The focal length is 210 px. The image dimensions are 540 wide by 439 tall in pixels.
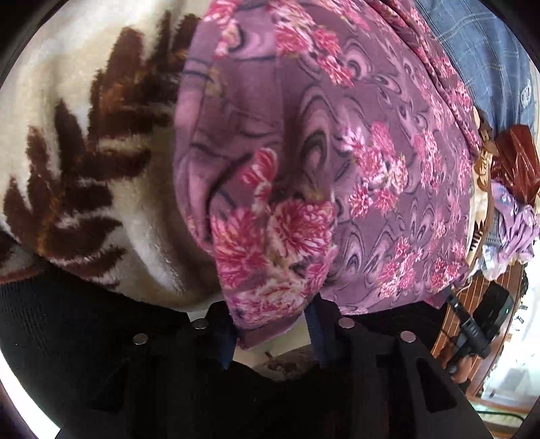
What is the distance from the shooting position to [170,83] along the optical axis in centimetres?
5.7

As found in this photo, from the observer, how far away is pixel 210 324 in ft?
0.23

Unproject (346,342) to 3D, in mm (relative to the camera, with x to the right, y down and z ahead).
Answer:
(26, 39, 62)

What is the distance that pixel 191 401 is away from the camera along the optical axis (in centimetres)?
3.9

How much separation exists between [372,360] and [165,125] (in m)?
0.10

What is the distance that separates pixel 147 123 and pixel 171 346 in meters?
0.08

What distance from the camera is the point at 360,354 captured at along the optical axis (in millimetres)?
54

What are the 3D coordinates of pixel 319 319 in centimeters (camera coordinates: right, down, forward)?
(1.9, 3.6, 7.6)

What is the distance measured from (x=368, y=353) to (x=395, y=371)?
0.038 ft

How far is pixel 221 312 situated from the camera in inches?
3.10

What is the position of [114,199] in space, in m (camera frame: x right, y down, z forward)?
(-0.059, -0.011, 0.062)

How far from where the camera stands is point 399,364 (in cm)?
4.6

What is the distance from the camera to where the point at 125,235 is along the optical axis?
0.07 metres

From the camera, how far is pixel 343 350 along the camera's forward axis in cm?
6.0

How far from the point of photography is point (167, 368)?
47 millimetres

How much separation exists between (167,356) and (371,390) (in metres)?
0.06
